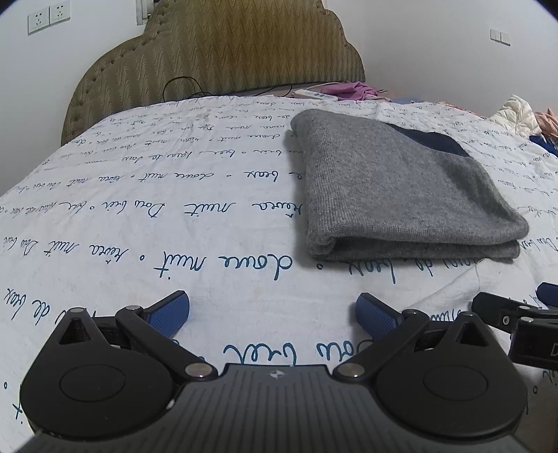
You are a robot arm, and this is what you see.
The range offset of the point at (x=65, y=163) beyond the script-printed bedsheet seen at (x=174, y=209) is 127 millimeters.
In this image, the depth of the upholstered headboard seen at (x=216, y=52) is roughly 910 millimeters.
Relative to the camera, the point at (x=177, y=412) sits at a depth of 44 millimeters.
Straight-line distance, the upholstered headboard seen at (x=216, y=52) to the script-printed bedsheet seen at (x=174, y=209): 1042 millimeters.
